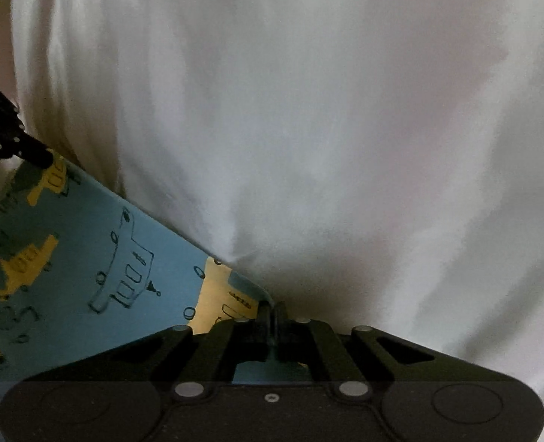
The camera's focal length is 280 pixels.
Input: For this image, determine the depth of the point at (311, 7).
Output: The depth is 107 millimetres.
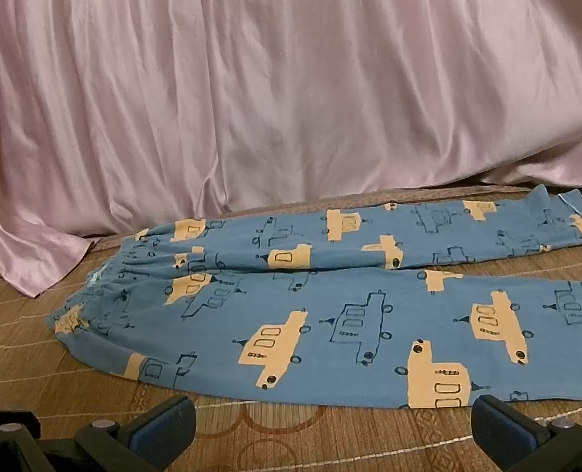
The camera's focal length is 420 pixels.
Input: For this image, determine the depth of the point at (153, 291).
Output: The depth is 431 millimetres.
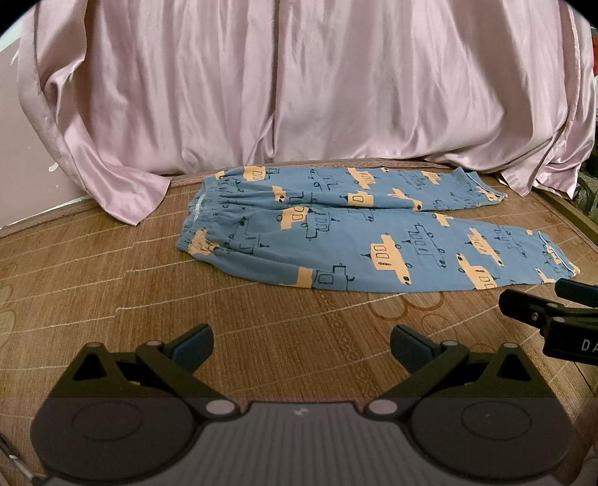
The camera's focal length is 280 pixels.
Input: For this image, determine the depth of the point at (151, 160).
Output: The depth is 450 millimetres.
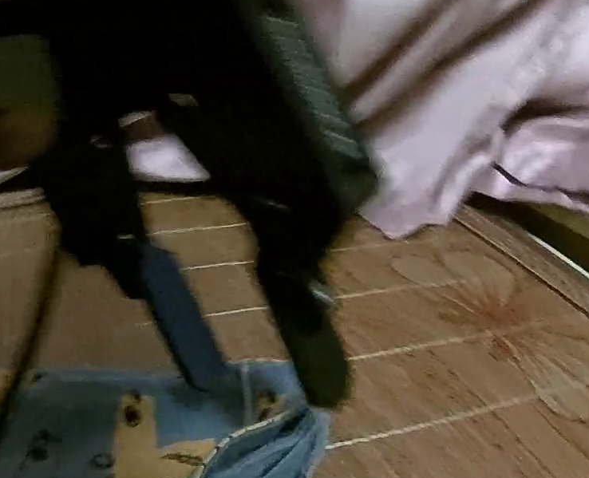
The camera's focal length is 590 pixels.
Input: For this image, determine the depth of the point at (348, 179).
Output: The depth is 133 millimetres.
